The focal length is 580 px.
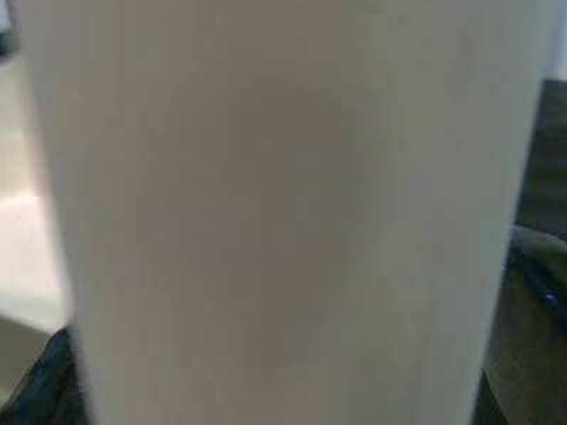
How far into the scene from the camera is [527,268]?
2.87 inches

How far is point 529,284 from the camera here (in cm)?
7.2

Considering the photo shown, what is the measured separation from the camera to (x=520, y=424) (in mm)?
73

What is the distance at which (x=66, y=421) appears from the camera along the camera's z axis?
6.1 cm
